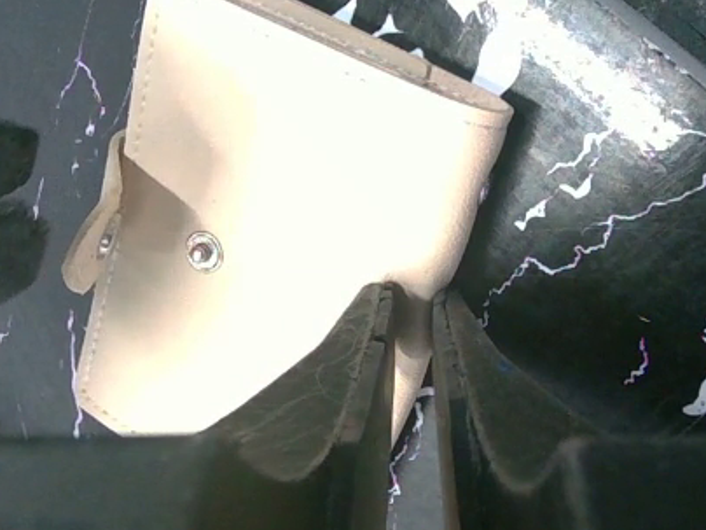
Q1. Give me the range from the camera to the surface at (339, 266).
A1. 5.9 in

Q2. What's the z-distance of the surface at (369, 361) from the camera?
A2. 4.1 in

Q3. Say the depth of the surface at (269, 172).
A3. 5.8 in

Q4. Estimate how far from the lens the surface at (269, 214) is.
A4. 6.0 in

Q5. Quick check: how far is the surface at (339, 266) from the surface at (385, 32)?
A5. 1.8 in

